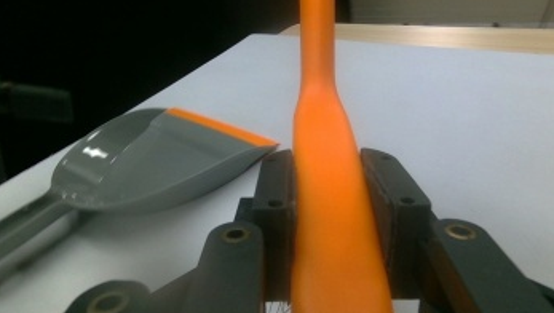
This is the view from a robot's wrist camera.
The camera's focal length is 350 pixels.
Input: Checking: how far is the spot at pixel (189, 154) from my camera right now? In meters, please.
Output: I'd estimate 0.32 meters.
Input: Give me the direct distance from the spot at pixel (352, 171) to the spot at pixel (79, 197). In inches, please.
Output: They're about 10 inches apart.
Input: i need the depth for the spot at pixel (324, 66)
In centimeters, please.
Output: It's roughly 12 centimeters from the lens.
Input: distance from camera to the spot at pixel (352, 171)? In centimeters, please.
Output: I'd estimate 9 centimeters.
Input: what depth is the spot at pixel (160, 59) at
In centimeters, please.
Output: The camera is 86 centimeters from the spot at pixel (160, 59).
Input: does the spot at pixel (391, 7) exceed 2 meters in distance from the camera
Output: no
